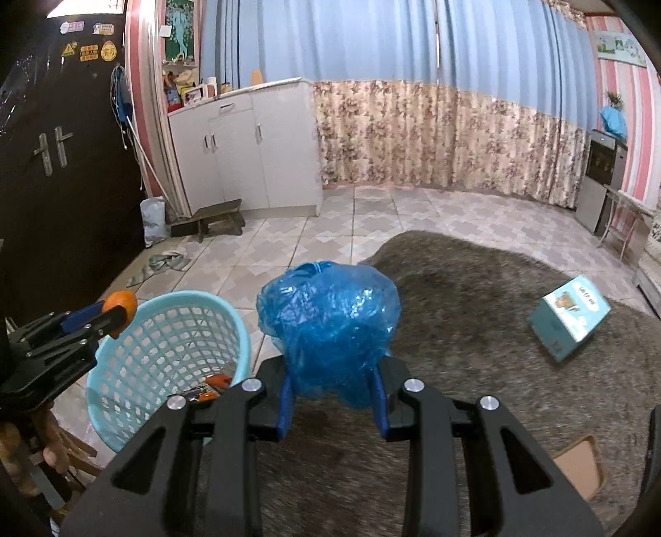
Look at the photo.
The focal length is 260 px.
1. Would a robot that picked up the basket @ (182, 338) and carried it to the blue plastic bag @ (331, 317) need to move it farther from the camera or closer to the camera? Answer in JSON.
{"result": "closer"}
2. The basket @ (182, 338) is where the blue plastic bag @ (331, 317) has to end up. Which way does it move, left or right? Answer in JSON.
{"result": "left"}
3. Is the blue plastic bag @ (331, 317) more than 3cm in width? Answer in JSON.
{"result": true}
